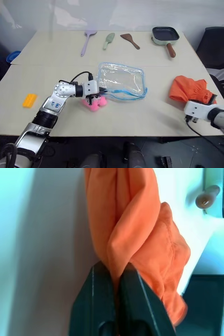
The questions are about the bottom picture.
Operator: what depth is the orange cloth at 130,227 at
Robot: 7.7 centimetres.
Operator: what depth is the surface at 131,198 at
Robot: 8.1 centimetres.
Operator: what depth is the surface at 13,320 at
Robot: 8.0 centimetres.
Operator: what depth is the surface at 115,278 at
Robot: 7.3 centimetres.
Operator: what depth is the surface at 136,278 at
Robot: 7.0 centimetres.
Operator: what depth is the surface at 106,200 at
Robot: 8.2 centimetres.
